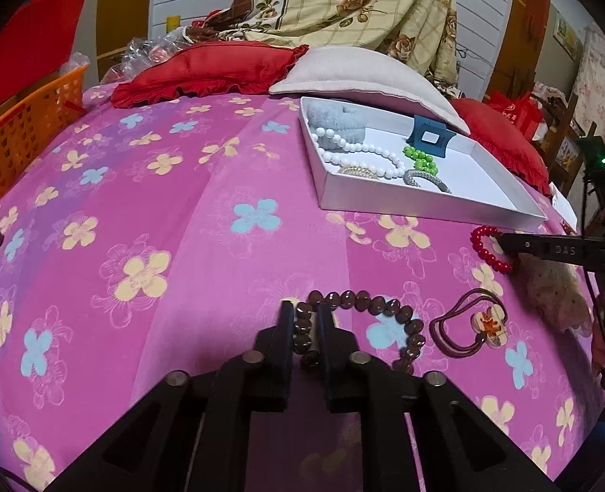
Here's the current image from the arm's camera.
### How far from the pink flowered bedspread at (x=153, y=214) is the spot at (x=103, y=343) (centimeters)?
roughly 10.3cm

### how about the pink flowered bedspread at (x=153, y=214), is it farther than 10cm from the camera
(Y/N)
Y

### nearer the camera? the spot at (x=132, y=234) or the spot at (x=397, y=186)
the spot at (x=132, y=234)

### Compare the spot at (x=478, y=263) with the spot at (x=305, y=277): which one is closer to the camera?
the spot at (x=305, y=277)

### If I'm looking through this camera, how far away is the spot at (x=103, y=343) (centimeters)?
roughly 9.7cm

